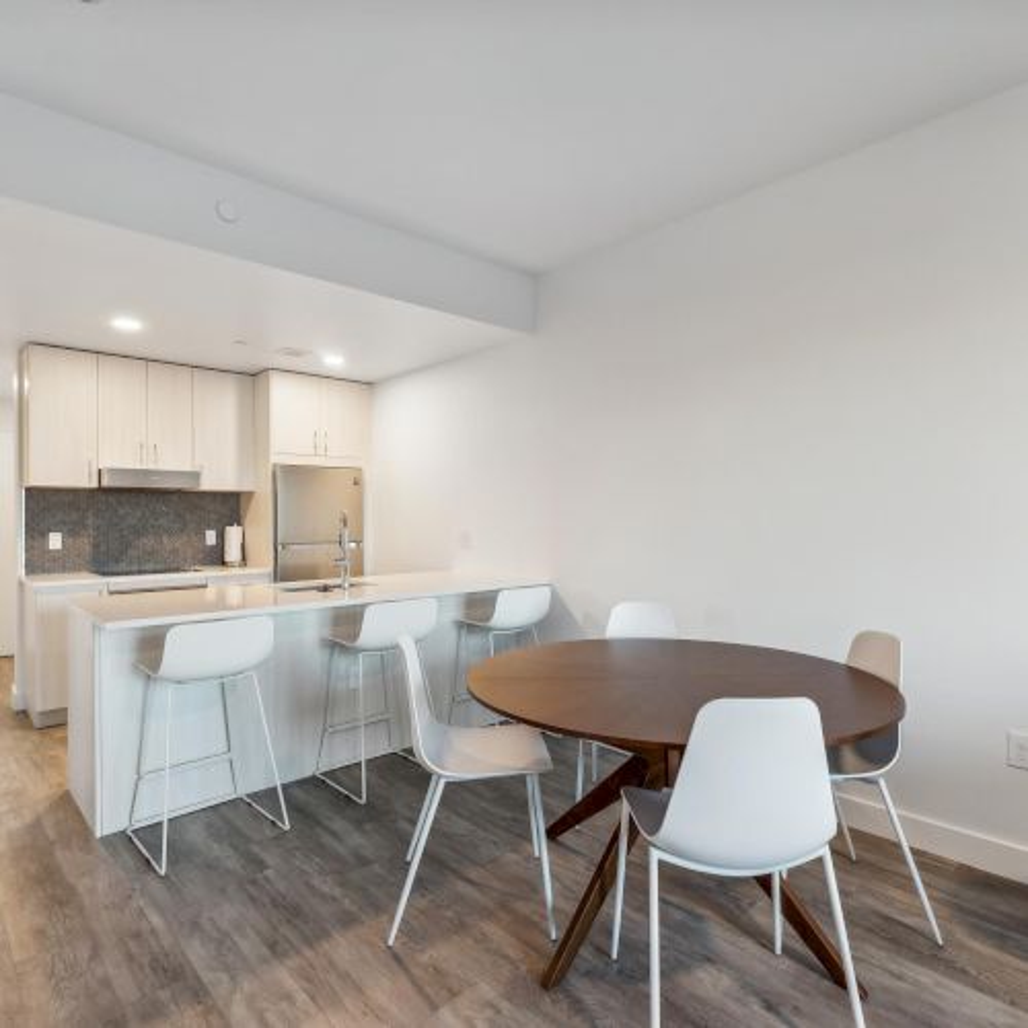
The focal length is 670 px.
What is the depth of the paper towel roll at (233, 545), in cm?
516.8
